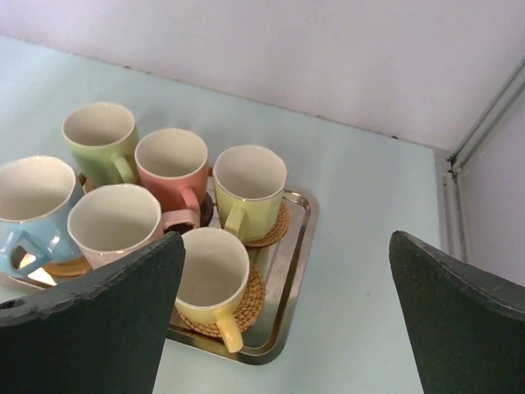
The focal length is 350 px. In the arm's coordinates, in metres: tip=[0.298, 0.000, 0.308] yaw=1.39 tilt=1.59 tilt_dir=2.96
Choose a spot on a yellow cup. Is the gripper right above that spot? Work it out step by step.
Yellow cup: pixel (249, 171)
Going straight down, the gripper lands at: (246, 392)
Gap right in the picture: about -0.019 m
Gap up in the picture: about 0.216 m
Picture right, in the arm's axes = (cos(yaw), sin(yaw)) = (cos(1.39), sin(1.39)) = (0.180, 0.984)
Picture up, in the arm's axes = (-sin(yaw), cos(yaw)) = (-0.984, 0.180)
Move = gap right * picture right + gap up * picture up = -0.019 * (0.180, 0.984) + 0.216 * (-0.984, 0.180) = (-0.216, 0.020) m
Goal = tip + move = (0.298, 0.000) + (-0.216, 0.020) = (0.082, 0.020) m
Length of the move = sqrt((-0.216)^2 + 0.020^2) = 0.217 m
Lined up (within 0.02 m)? 0.217 >= 0.02, so no
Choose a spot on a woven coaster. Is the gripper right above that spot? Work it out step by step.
Woven coaster: pixel (247, 312)
Going straight down, the gripper lands at: (246, 392)
Gap right in the picture: about -0.007 m
Gap up in the picture: about 0.082 m
Picture right, in the arm's axes = (cos(yaw), sin(yaw)) = (cos(1.39), sin(1.39)) = (0.180, 0.984)
Picture up, in the arm's axes = (-sin(yaw), cos(yaw)) = (-0.984, 0.180)
Move = gap right * picture right + gap up * picture up = -0.007 * (0.180, 0.984) + 0.082 * (-0.984, 0.180) = (-0.082, 0.008) m
Goal = tip + move = (0.298, 0.000) + (-0.082, 0.008) = (0.216, 0.008) m
Length of the move = sqrt((-0.082)^2 + 0.008^2) = 0.082 m
Lined up (within 0.02 m)? 0.082 >= 0.02, so no
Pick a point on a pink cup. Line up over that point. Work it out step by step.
Pink cup: pixel (172, 149)
Going straight down, the gripper lands at: (246, 392)
Gap right in the picture: about -0.115 m
Gap up in the picture: about 0.242 m
Picture right, in the arm's axes = (cos(yaw), sin(yaw)) = (cos(1.39), sin(1.39)) = (0.180, 0.984)
Picture up, in the arm's axes = (-sin(yaw), cos(yaw)) = (-0.984, 0.180)
Move = gap right * picture right + gap up * picture up = -0.115 * (0.180, 0.984) + 0.242 * (-0.984, 0.180) = (-0.259, -0.070) m
Goal = tip + move = (0.298, 0.000) + (-0.259, -0.070) = (0.039, -0.070) m
Length of the move = sqrt((-0.259)^2 + (-0.070)^2) = 0.268 m
Lined up before the move (within 0.02 m)? 0.268 >= 0.02, so no
